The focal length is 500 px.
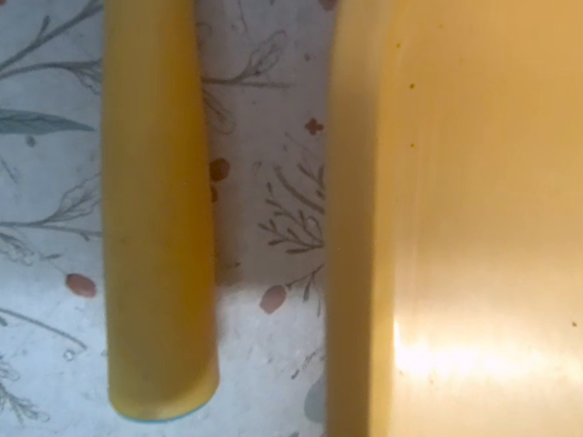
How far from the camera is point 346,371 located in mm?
72

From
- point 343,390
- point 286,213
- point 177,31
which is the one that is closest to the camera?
point 343,390

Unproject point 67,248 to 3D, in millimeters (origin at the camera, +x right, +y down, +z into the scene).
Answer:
(-56, 7, 134)

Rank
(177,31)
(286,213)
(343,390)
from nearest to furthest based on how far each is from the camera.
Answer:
(343,390) < (177,31) < (286,213)

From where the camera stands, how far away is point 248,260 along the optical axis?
0.131 metres

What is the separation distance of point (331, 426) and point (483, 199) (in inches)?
2.80

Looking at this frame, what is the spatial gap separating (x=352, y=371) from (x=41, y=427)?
0.115m

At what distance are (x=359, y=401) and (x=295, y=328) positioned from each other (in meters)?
0.064

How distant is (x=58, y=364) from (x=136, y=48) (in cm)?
8.5

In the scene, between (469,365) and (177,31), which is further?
(469,365)

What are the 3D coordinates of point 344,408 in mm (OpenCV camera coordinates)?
(8, 25, 73)

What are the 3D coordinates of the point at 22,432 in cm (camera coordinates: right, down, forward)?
(-7.3, 5.5, 15.1)

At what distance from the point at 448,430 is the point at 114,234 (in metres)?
0.100

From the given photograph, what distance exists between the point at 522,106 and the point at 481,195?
0.022 metres

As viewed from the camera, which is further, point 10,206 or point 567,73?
point 10,206

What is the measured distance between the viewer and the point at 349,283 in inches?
2.74

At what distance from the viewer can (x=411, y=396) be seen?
13.7 centimetres

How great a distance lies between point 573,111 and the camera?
0.370 ft

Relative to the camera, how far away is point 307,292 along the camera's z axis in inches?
5.22

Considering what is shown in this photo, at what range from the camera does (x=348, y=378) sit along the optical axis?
72 millimetres

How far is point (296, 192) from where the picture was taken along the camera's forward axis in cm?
12.5

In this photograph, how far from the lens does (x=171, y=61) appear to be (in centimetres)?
10.4

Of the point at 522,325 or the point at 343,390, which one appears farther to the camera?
the point at 522,325
